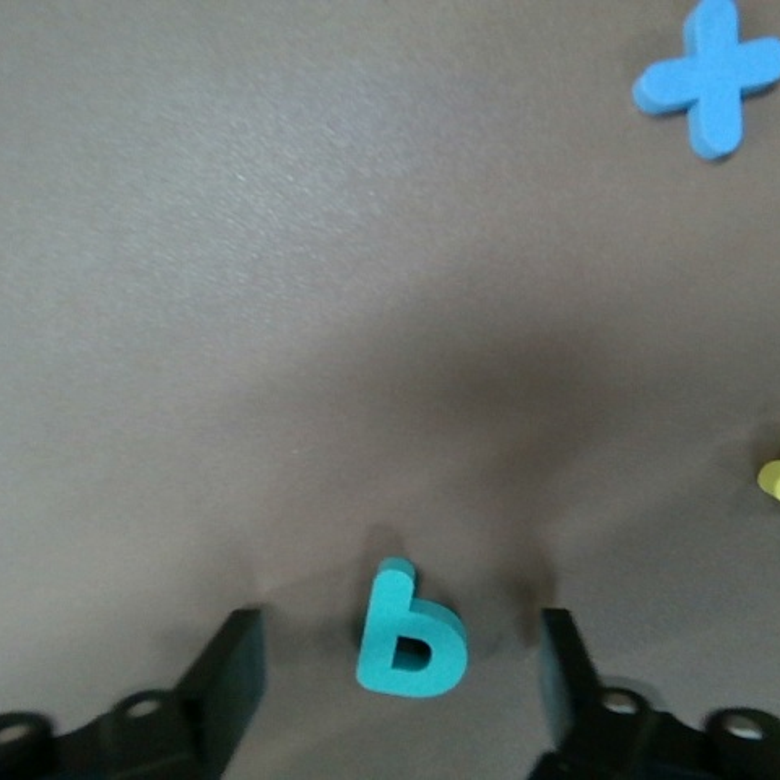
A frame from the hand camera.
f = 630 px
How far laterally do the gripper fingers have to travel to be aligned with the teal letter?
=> right by 0.4 cm
